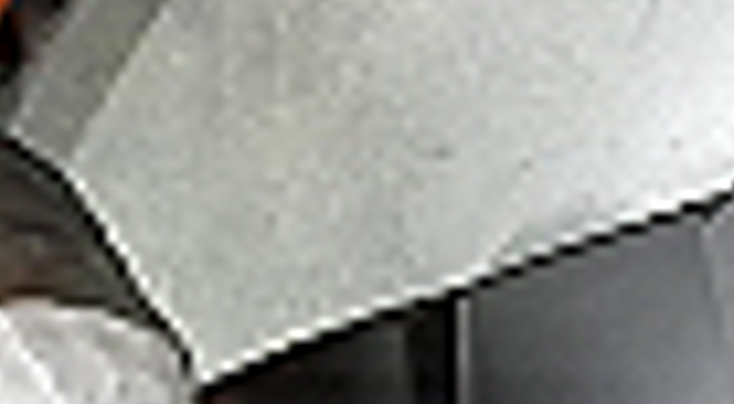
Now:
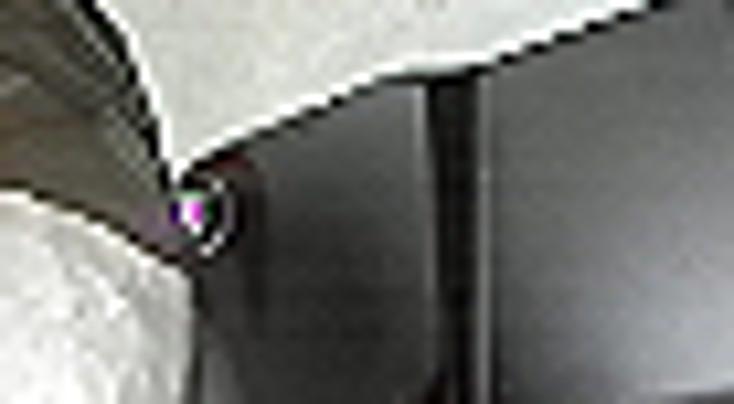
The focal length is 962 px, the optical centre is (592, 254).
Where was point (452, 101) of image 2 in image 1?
[435, 324]
